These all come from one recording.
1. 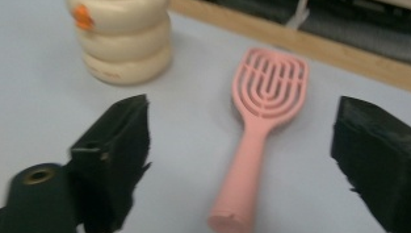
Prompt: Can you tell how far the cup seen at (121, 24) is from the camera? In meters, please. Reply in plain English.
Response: The depth at the cup seen at (121, 24) is 0.263 m.

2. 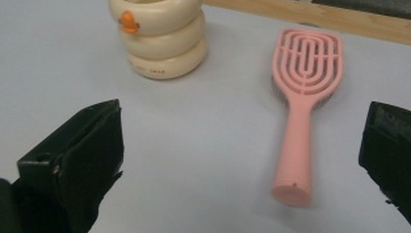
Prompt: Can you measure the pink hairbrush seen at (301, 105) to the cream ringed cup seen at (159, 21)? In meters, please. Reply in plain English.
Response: The real-world distance between the pink hairbrush seen at (301, 105) and the cream ringed cup seen at (159, 21) is approximately 0.162 m.

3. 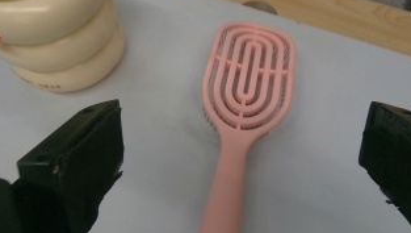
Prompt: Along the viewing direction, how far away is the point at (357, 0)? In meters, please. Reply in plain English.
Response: The point at (357, 0) has a depth from the camera of 0.354 m.

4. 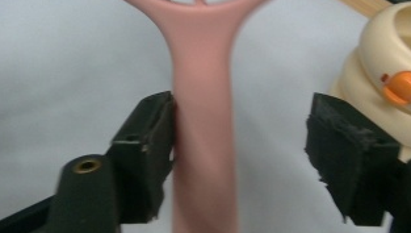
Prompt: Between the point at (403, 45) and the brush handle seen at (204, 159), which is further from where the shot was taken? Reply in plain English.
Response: In this photo, of the brush handle seen at (204, 159) and the point at (403, 45), the more distant one is the point at (403, 45).

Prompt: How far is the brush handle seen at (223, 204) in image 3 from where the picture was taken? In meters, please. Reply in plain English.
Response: The brush handle seen at (223, 204) in image 3 appears at a camera distance of 0.193 m.

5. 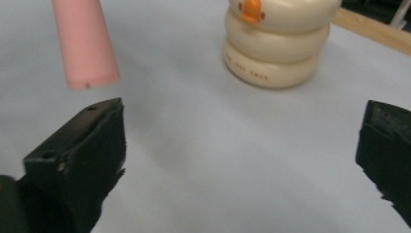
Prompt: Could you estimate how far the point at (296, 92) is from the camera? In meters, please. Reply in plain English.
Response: From the viewpoint of this photo, the point at (296, 92) is 0.287 m away.

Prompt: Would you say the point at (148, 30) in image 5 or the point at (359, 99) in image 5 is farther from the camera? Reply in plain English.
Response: Of the point at (148, 30) in image 5 and the point at (359, 99) in image 5, the one farther from the camera is the point at (148, 30) in image 5.

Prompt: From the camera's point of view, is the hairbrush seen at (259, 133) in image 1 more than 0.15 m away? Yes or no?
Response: yes

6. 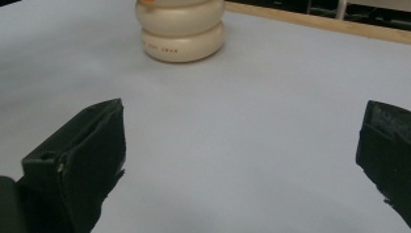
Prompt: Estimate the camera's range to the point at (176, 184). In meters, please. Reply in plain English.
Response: As far as I can tell, the point at (176, 184) is 0.200 m from the camera.

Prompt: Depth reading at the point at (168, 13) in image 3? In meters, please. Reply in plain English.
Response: The z-distance from the camera to the point at (168, 13) in image 3 is 0.309 m.

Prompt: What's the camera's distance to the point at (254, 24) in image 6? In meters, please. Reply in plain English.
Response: Along the camera's viewing axis, the point at (254, 24) in image 6 is 0.406 m out.

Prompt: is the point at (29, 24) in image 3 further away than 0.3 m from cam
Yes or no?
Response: no

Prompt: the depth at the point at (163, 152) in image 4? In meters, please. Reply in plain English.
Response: The point at (163, 152) in image 4 is at a depth of 0.084 m.

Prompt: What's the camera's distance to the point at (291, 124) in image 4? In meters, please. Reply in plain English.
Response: The photo places the point at (291, 124) in image 4 at a depth of 0.254 m.

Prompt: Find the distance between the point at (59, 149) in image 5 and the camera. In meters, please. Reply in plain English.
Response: The depth of the point at (59, 149) in image 5 is 0.065 m.

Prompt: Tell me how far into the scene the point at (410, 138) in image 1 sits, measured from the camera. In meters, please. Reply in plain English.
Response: Seen from the camera, the point at (410, 138) in image 1 lies at a depth of 0.068 m.

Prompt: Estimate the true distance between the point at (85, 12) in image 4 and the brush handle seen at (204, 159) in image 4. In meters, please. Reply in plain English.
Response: The actual distance between the point at (85, 12) in image 4 and the brush handle seen at (204, 159) in image 4 is close to 0.308 m.

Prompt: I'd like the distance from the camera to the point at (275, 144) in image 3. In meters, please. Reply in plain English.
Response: The distance from the camera to the point at (275, 144) in image 3 is 0.245 m.

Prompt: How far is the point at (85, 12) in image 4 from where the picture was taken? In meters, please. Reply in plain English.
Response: Measured from the camera, the point at (85, 12) in image 4 is 0.333 m away.

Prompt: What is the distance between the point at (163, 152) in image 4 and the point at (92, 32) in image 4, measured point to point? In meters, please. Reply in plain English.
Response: The vector from the point at (163, 152) in image 4 to the point at (92, 32) in image 4 has a length of 0.276 m.

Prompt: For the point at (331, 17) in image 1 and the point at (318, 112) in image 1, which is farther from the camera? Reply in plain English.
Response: Of the point at (331, 17) in image 1 and the point at (318, 112) in image 1, the camera is farther from the point at (331, 17) in image 1.

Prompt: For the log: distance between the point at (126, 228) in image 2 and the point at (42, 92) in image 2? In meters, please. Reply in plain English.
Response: The vector from the point at (126, 228) in image 2 to the point at (42, 92) in image 2 has a length of 0.212 m.

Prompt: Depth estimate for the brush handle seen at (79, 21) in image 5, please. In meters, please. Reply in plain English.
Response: As far as I can tell, the brush handle seen at (79, 21) in image 5 is 0.159 m from the camera.

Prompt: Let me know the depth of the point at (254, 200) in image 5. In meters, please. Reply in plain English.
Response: The point at (254, 200) in image 5 appears at a camera distance of 0.212 m.

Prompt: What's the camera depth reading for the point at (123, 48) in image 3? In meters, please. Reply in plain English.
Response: Along the camera's viewing axis, the point at (123, 48) in image 3 is 0.273 m out.

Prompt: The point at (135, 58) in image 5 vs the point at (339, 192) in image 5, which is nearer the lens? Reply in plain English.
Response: Between the point at (135, 58) in image 5 and the point at (339, 192) in image 5, the lens is nearest to the point at (339, 192) in image 5.

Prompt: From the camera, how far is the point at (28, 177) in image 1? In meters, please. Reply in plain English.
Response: The point at (28, 177) in image 1 has a depth from the camera of 0.067 m.

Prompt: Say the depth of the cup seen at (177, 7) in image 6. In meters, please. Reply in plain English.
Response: In camera coordinates, the cup seen at (177, 7) in image 6 has a depth of 0.282 m.

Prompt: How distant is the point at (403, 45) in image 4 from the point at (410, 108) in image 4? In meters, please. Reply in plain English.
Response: Going straight from the point at (410, 108) in image 4 to the point at (403, 45) in image 4 covers 0.040 m.

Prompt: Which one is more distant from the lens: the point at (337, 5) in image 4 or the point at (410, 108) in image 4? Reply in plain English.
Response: For the point at (337, 5) in image 4 versus the point at (410, 108) in image 4, the deeper object is the point at (337, 5) in image 4.

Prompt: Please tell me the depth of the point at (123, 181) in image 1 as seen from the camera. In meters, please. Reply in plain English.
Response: From where the picture was taken, the point at (123, 181) in image 1 is about 0.078 m away.

